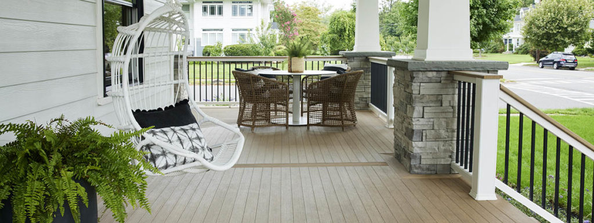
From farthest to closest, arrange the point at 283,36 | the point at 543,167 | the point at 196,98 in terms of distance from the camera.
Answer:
the point at 283,36, the point at 196,98, the point at 543,167

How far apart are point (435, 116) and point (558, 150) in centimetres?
93

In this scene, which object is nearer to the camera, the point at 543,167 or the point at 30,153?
the point at 30,153

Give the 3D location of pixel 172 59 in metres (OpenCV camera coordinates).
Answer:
(-0.99, -0.41, 3.99)

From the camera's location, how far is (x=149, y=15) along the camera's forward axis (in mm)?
2842

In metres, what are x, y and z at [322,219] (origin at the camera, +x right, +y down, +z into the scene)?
(0.15, 0.64, 3.00)

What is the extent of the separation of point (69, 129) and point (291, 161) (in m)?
2.41

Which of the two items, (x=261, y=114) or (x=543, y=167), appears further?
(x=261, y=114)

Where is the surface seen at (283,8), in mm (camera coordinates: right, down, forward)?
(-619, -4885, 23750)

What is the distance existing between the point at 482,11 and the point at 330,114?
13.0 metres

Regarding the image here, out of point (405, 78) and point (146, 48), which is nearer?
point (405, 78)

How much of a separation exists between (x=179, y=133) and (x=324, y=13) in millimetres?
24362

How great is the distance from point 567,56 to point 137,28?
2413 centimetres

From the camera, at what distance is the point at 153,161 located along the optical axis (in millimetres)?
2945

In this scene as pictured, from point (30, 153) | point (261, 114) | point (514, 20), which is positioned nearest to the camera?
point (30, 153)

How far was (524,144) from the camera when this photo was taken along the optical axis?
9.78 meters

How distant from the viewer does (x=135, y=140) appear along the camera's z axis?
9.61 ft

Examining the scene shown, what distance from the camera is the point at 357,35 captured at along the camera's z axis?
7.80 meters

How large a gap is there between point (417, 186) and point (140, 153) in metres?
2.09

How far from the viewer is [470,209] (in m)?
3.17

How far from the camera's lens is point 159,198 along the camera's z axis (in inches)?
133

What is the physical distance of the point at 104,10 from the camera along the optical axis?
4191 millimetres

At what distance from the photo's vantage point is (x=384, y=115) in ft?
22.1
